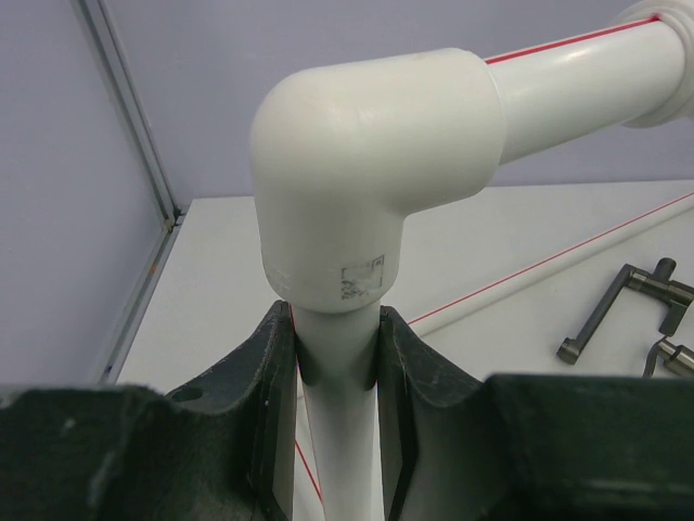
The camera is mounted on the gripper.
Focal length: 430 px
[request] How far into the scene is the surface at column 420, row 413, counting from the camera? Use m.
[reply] 0.062 m
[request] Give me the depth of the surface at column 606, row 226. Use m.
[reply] 0.642 m
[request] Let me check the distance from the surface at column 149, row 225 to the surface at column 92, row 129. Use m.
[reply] 0.179 m
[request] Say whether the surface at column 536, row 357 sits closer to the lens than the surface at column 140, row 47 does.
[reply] yes
